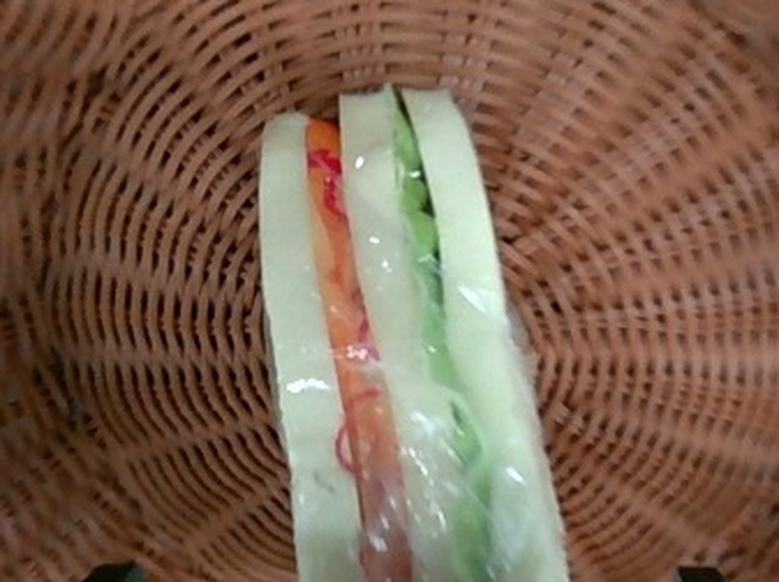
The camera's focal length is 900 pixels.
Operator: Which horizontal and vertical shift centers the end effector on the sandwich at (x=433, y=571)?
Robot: Right by 0.3 cm; up by 0.3 cm.
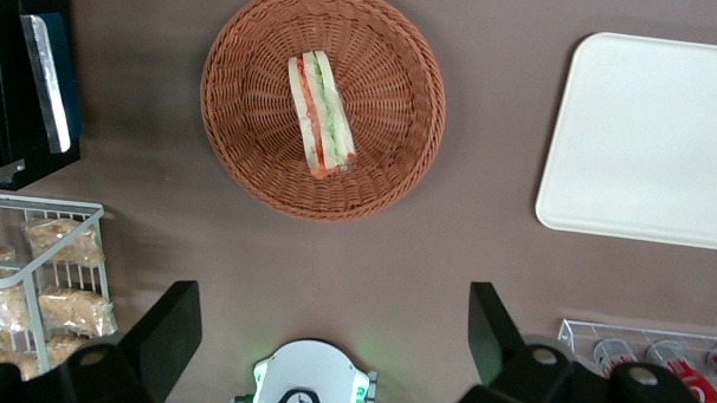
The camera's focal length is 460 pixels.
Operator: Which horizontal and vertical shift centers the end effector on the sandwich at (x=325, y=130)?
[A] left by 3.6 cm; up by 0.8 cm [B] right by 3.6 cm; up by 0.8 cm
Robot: [A] left by 3.6 cm; up by 0.8 cm
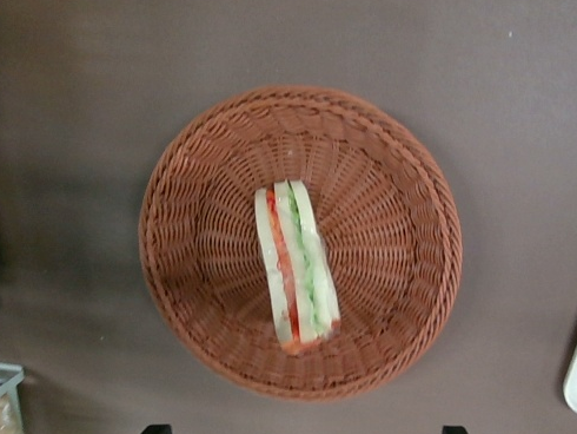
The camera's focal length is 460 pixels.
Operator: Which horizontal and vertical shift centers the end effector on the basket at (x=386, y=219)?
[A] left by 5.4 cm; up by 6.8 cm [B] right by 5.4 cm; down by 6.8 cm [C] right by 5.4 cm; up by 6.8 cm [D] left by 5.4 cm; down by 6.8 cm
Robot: [C] right by 5.4 cm; up by 6.8 cm
